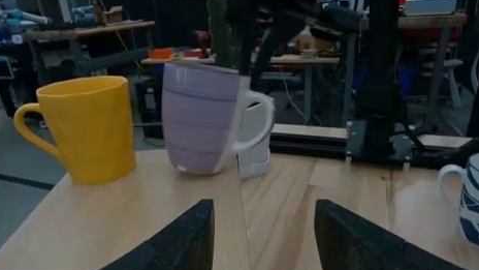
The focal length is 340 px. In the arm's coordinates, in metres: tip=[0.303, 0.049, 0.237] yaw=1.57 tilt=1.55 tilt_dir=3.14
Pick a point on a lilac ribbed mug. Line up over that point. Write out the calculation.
Lilac ribbed mug: at (204, 118)
Spot straight below the gripper: below the image
Gap right in the image ≈ -0.045 m
Gap up in the image ≈ 0.214 m
Image right, in the arm's axes = (cos(yaw), sin(yaw)) = (cos(1.57), sin(1.57)) = (0.001, 1.000)
Image up, in the arm's axes = (-sin(yaw), cos(yaw)) = (-1.000, 0.001)
Move = gap right * image right + gap up * image up = -0.045 * (0.001, 1.000) + 0.214 * (-1.000, 0.001) = (-0.214, -0.045) m
Goal = tip + move = (0.303, 0.049) + (-0.214, -0.045) = (0.089, 0.004) m
Distance to move = sqrt((-0.214)^2 + (-0.045)^2) = 0.219 m
Lined up to begin with (within 0.02 m)? 0.219 >= 0.02, so no
